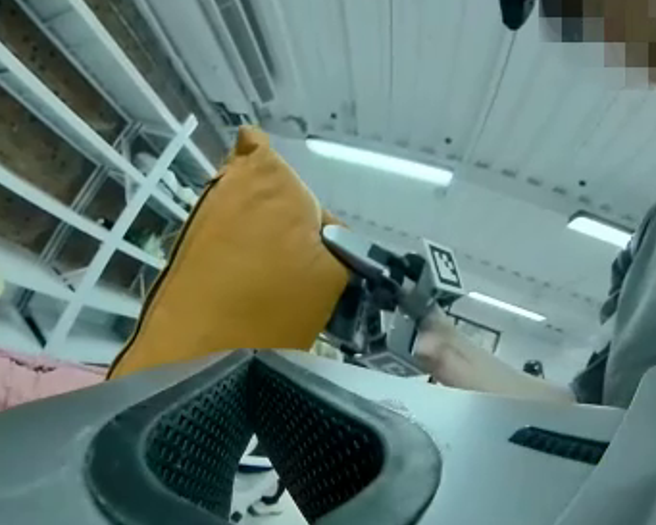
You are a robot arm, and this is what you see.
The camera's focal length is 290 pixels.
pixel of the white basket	not in the image
